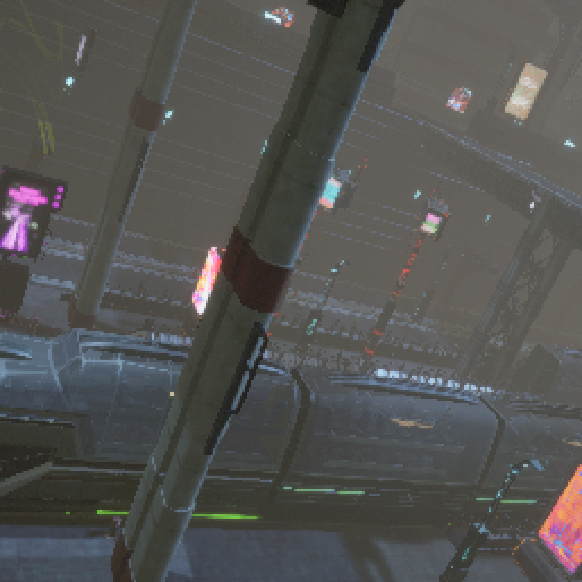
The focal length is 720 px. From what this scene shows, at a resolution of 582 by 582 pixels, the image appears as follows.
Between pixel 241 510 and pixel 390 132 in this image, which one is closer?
pixel 241 510

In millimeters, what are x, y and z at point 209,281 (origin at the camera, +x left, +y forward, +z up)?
(4435, 41269, 521)

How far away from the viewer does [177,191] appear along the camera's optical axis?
143 feet

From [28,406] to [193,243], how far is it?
26.5 meters

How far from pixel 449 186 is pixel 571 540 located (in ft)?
90.0

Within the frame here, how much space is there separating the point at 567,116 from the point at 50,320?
173ft

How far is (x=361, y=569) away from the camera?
23504 millimetres

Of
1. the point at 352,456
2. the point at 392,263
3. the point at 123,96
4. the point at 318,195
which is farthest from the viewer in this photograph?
the point at 392,263

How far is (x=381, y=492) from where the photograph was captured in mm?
25023

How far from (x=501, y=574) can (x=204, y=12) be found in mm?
31617

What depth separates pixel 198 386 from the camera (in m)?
16.9

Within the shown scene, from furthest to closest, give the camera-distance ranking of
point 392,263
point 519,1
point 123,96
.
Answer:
point 519,1, point 392,263, point 123,96

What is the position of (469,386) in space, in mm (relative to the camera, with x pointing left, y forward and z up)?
(-10034, 39546, -5257)

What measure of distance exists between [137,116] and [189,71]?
14.5 meters

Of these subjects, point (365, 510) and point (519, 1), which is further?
point (519, 1)

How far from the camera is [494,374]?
41572 mm

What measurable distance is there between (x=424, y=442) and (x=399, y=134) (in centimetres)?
2627

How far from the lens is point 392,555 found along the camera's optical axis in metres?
24.7

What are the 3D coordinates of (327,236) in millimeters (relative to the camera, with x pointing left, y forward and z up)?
(-2598, 48366, 3645)

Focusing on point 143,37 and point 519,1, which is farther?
point 519,1

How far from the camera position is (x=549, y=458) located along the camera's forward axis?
27.8 metres

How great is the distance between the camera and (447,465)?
92.3 feet

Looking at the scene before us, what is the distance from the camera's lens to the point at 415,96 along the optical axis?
57725mm
